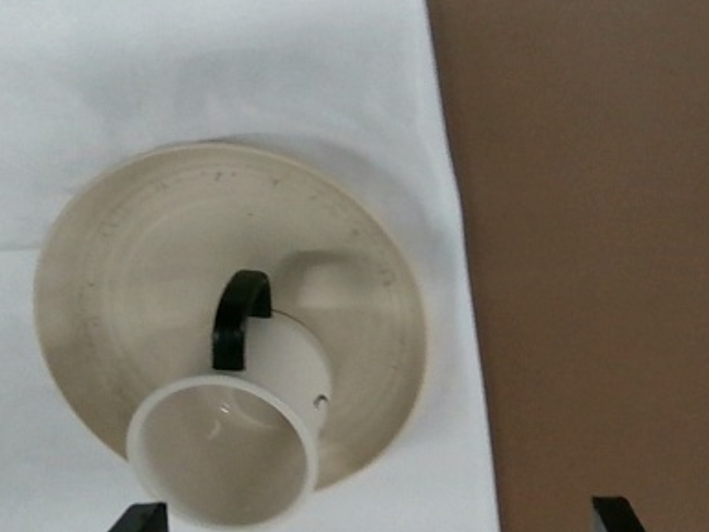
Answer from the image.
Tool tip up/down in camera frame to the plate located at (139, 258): up
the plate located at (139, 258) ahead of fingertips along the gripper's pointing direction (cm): 25.4
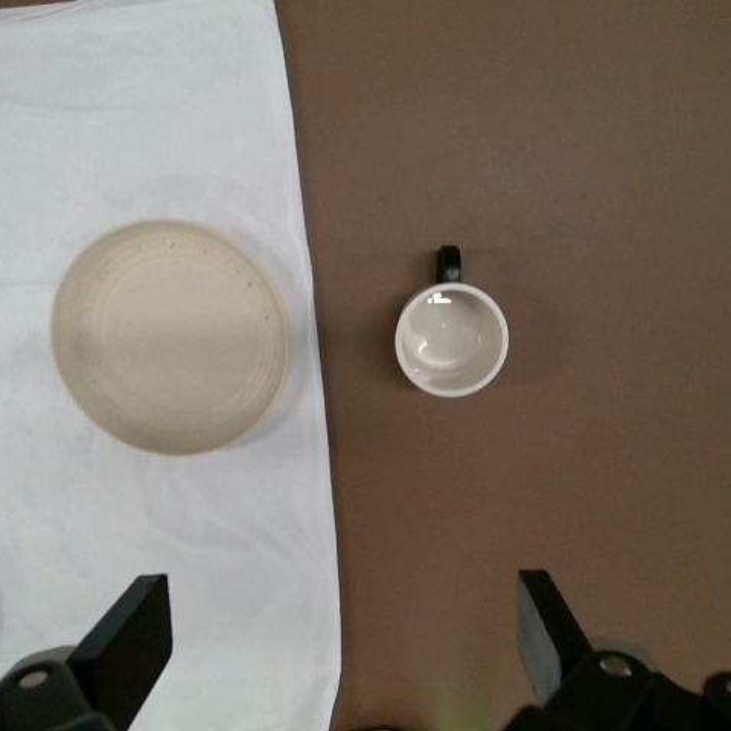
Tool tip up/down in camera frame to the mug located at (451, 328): up
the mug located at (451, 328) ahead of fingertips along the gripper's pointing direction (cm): 41.6
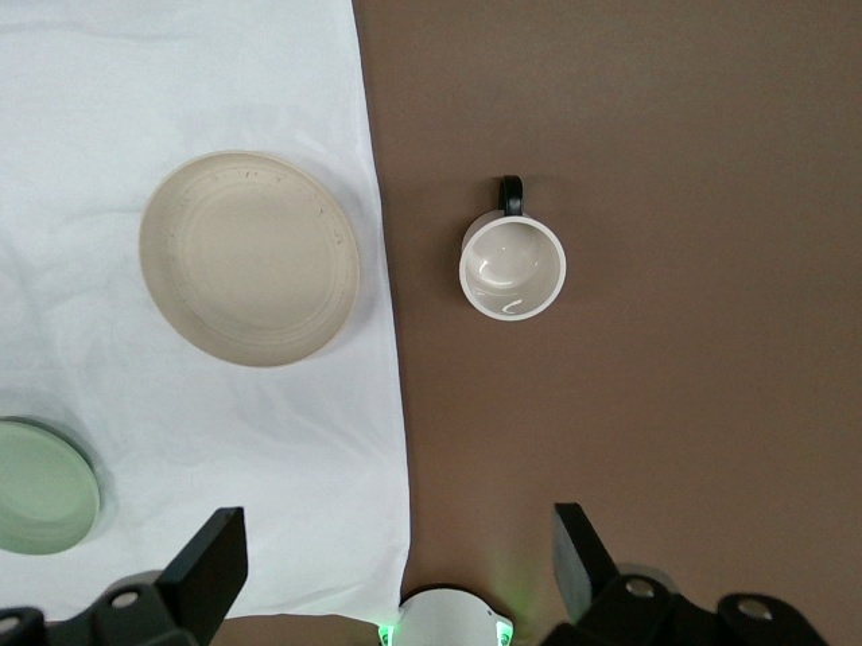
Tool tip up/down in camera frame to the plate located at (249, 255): up
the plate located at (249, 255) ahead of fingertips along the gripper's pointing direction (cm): 39.5
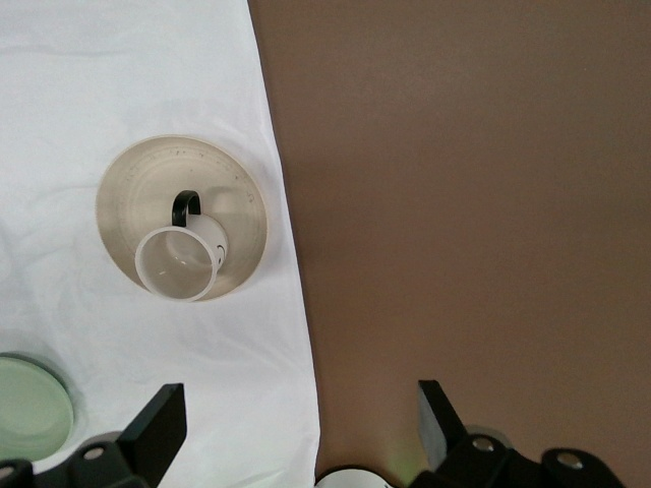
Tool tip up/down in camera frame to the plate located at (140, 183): up
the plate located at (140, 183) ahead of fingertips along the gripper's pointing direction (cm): 37.0
